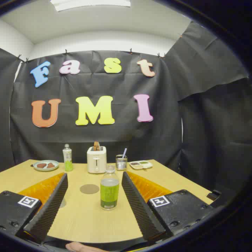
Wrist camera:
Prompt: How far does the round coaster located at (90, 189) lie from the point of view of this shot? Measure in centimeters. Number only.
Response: 43.6

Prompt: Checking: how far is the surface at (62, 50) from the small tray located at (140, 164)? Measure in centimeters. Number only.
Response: 167.6

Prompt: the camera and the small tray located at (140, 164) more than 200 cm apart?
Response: Nope

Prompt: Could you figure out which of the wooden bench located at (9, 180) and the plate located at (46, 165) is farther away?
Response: plate

